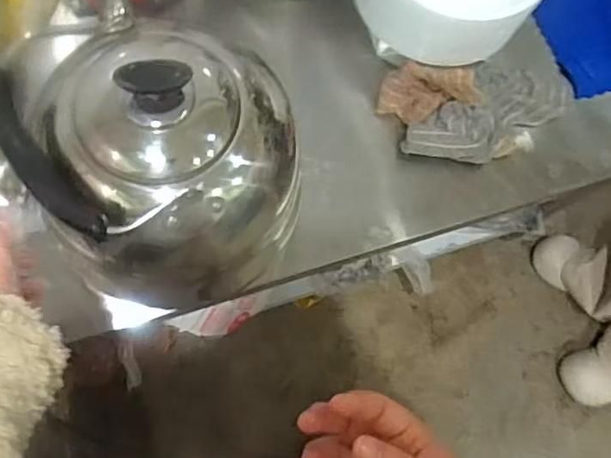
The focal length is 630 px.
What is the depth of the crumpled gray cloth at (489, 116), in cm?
64.7
